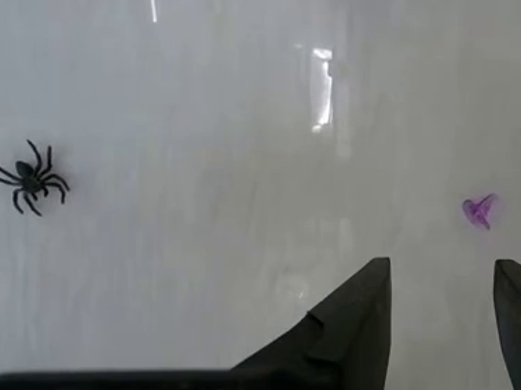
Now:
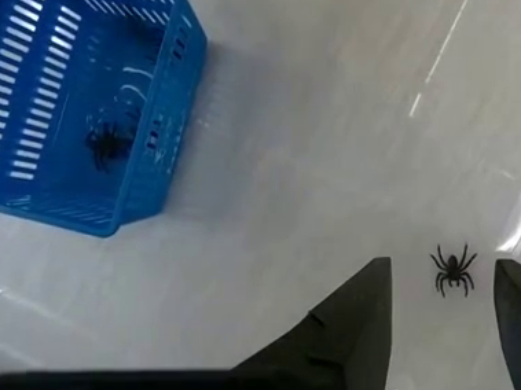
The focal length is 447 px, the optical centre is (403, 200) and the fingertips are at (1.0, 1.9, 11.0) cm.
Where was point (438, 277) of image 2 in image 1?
[15, 195]
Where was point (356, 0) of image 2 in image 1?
out of view
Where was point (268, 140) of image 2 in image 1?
out of view
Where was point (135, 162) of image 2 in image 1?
out of view
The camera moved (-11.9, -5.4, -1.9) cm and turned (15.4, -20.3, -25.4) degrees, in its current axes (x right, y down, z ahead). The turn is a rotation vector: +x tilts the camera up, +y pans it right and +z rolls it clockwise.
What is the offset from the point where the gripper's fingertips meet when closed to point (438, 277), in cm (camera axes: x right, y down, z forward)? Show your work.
Same point in image 1: (15, 195)
Lens distortion: small
Without the rotation = (15, 195) rotated by (-15.4, 20.3, 25.4) degrees = (240, 199)
Shift in x = 240 - 438 = -198 px
Pixels from centre = 240 - 403 = -163 px
Depth = (focal length * move right - pixels from centre * move ahead) / shift = (447 * (-11.9) - (-163) * (-1.9)) / (-198) = (-5319.3 - 309.7) / (-198) = -5629 / (-198) = 28.4 cm
Right of the camera = (x - centre x) * depth / focal length = (438 - 403) * 28.4 / 447 = 2.2 cm
Down from the camera = (y - centre y) * depth / focal length = (277 - 200) * 28.4 / 447 = 4.9 cm
Offset = (right, down, depth) - fingertips = (2.2, 4.9, 28.4) - (1.0, 1.9, 11.0) = (1.2, 3.0, 17.4) cm
Between the fingers? no
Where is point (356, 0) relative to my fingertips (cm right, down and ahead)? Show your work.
Same point in image 1: out of view, so can't triangulate
Depth by eye ≈ 30.0 cm
Right of the camera ≈ -3.2 cm
Down from the camera ≈ -13.6 cm
Offset = (right, down, depth) - fingertips = (-3.2, -13.6, 30.0) - (1.0, 1.9, 11.0) = (-4.2, -15.5, 19.0) cm
Between the fingers? no
